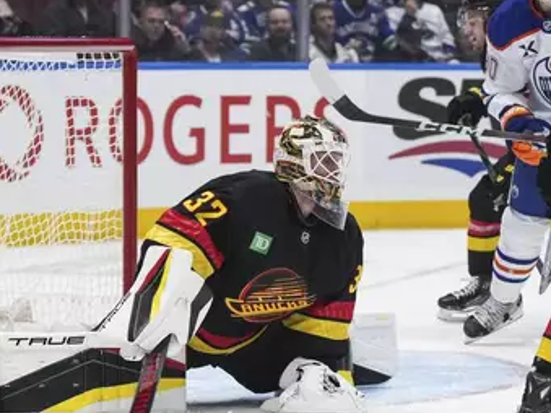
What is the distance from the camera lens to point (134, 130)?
9074mm

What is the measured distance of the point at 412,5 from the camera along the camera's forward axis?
638 inches

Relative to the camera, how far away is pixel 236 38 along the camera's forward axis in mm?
15462

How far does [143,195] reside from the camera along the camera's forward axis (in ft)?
48.7

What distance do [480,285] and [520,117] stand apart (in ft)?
5.01

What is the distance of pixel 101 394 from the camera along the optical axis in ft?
25.7

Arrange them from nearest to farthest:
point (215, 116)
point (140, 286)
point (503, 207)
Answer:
1. point (140, 286)
2. point (503, 207)
3. point (215, 116)

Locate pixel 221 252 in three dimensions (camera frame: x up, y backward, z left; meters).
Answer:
(-0.10, -7.65, 0.11)

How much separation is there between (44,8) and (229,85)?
88 centimetres

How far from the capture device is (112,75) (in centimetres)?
1061

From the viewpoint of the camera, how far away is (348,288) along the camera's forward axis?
7.97 m

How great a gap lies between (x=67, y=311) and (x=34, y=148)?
77cm

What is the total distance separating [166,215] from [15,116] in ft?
9.31

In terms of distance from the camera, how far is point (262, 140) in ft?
50.0

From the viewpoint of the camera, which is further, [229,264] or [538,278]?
[538,278]

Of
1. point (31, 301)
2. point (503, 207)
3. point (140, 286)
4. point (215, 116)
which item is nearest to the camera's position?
point (140, 286)

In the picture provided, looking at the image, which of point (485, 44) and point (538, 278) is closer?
point (485, 44)

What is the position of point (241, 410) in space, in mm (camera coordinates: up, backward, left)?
(-448, -8064, 75)

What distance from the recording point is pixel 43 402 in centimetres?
782

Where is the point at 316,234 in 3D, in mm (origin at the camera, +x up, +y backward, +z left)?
(-61, -7846, -87)

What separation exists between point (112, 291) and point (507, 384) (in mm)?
1203

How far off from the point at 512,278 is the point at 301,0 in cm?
569
